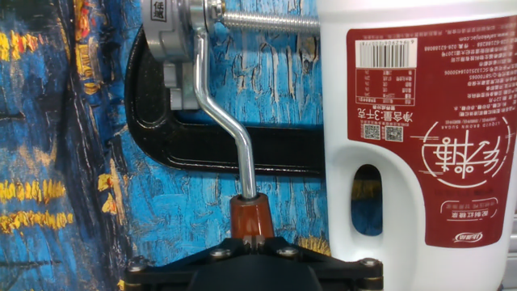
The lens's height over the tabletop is 317 mm.
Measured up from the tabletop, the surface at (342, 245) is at 42 mm.
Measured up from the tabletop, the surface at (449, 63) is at 124 mm.
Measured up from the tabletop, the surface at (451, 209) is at 110 mm.
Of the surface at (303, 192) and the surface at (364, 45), the surface at (364, 45) is higher.
